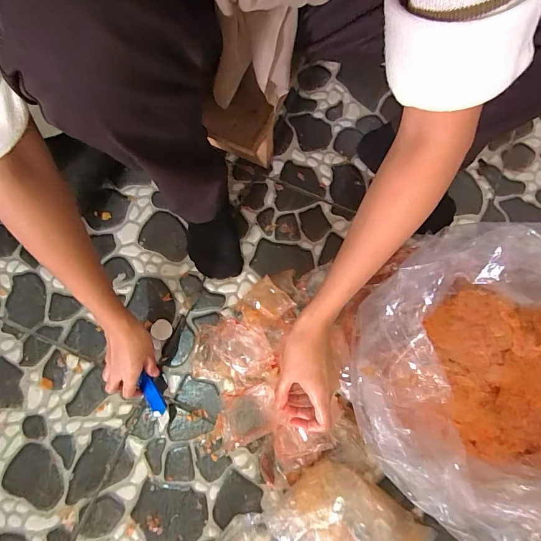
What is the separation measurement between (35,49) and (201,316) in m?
0.42

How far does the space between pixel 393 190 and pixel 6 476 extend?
0.63 meters

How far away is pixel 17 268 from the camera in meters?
0.57

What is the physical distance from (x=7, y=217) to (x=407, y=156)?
33.9 centimetres

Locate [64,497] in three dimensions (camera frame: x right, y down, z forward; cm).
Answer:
(-29.2, 32.2, 50.8)

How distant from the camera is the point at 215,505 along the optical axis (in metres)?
0.51

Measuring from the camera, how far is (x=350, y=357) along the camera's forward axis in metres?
0.46

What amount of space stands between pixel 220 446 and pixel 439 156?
47.4 cm

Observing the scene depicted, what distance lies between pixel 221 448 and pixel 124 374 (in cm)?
18.1

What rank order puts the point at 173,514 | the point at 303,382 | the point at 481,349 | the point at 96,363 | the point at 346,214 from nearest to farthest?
1. the point at 303,382
2. the point at 481,349
3. the point at 173,514
4. the point at 96,363
5. the point at 346,214

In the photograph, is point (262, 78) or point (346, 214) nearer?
point (262, 78)

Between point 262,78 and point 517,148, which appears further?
point 517,148

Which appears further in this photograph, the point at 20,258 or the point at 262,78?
the point at 20,258

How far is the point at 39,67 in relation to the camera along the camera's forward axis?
0.686 ft

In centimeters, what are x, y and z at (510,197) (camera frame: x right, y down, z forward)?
(41.5, -12.6, 61.8)

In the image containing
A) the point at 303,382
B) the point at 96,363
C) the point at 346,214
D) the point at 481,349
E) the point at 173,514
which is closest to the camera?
the point at 303,382

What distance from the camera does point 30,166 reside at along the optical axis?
0.30 m

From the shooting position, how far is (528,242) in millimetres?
426

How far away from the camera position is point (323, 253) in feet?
1.97

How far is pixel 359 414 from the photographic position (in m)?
0.43

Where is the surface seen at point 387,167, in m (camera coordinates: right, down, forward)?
(0.102, -0.090, 0.314)

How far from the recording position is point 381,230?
323 mm

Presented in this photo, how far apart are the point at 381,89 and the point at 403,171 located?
513mm
